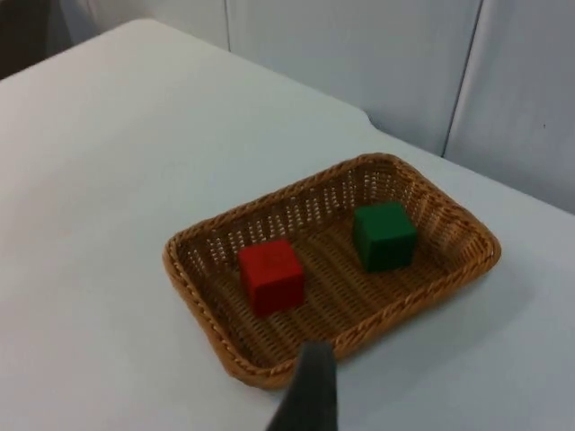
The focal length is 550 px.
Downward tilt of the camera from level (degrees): 44
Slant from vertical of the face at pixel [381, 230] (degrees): 89
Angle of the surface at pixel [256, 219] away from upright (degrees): 13
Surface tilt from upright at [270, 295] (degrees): 0
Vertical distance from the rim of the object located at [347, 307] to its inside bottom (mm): 57
